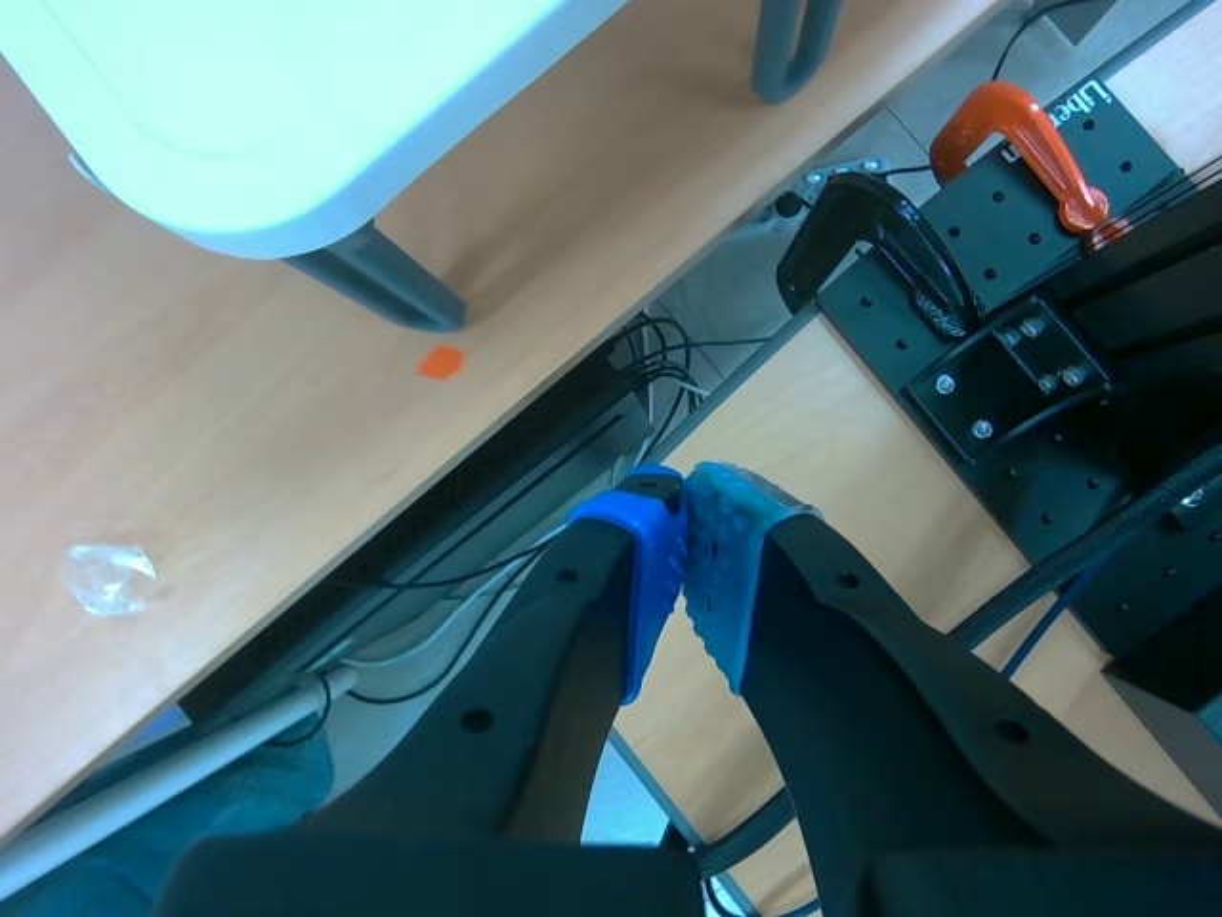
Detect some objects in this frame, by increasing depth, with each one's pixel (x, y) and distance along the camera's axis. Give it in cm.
1. orange clamp handle: [993, 107]; 39.6 cm
2. black clamp: [852, 209]; 40.7 cm
3. clear plastic wrapper: [107, 581]; 46.4 cm
4. white pipe: [63, 835]; 64.2 cm

